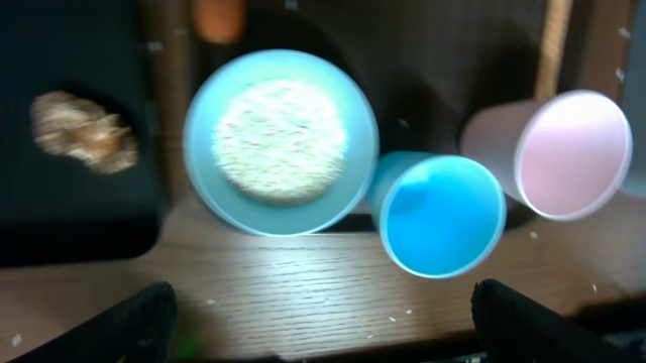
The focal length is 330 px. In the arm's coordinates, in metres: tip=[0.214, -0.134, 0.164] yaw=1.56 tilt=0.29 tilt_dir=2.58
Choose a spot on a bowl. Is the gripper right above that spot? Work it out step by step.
Bowl: pixel (281, 142)
Going straight down, the gripper lands at: (291, 182)
Offset right in the image ≈ -0.007 m
Offset up in the image ≈ 0.031 m
Image right, in the arm's axes = (cos(yaw), sin(yaw)) = (cos(1.56), sin(1.56)) = (0.011, 1.000)
Image up, in the arm's axes = (-sin(yaw), cos(yaw)) = (-1.000, 0.011)
Move = offset right * image right + offset up * image up = -0.007 * (0.011, 1.000) + 0.031 * (-1.000, 0.011) = (-0.031, -0.007) m
Target = tip + move = (0.214, -0.134) + (-0.031, -0.007) = (0.183, -0.141) m
Distance to move = sqrt((-0.031)^2 + (-0.007)^2) = 0.032 m
Lined up (within 0.02 m)? 0.032 >= 0.02, so no
